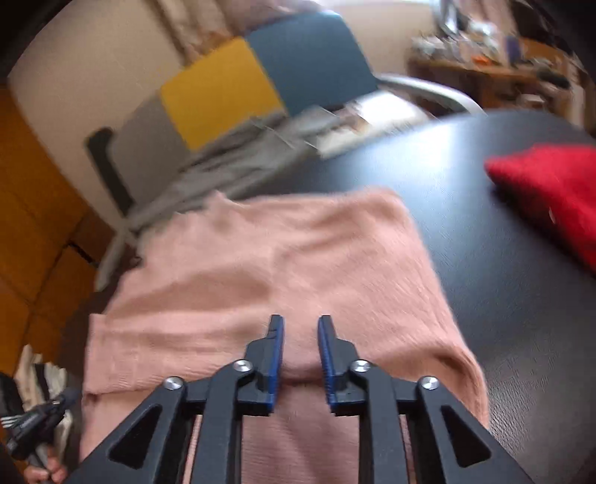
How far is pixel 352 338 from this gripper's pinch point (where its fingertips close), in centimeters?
3.4

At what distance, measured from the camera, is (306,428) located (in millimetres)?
113

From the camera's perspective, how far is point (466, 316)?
13.1 cm

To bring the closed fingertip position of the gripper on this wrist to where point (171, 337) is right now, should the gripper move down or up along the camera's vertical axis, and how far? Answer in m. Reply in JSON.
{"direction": "down", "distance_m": 0.035}

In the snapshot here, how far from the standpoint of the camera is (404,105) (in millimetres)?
502

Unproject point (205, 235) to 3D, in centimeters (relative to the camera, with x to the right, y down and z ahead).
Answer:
(-12.1, -3.2, 28.6)

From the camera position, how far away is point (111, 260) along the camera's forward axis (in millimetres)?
607

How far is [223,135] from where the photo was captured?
2.061ft

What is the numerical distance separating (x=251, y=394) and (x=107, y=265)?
2.683 feet

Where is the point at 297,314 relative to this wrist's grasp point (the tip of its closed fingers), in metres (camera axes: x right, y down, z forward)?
(-0.001, 0.002, 0.032)

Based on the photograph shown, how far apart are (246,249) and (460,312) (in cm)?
20.1

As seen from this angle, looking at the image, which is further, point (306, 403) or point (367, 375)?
point (306, 403)

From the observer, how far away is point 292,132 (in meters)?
0.573

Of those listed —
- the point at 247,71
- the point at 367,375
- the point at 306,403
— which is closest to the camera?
the point at 367,375

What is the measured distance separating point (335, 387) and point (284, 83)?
816 millimetres

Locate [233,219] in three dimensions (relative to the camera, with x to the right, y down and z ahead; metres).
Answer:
(-0.081, -0.051, 0.280)

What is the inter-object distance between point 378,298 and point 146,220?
0.830 meters

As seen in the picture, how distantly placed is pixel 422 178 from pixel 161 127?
2.879 ft

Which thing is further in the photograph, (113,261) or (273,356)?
(113,261)

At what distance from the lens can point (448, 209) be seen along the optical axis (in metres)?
0.191

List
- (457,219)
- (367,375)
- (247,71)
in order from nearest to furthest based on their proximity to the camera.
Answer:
(367,375) < (457,219) < (247,71)

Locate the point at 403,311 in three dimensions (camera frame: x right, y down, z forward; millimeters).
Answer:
(63, 30, 123)

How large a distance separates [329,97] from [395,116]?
264 millimetres

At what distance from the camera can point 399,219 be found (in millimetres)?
173

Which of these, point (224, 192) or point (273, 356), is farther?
point (224, 192)

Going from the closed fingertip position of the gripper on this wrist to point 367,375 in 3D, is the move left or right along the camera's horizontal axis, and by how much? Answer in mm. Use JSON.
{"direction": "right", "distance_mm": 24}

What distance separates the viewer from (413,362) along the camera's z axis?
0.341 ft
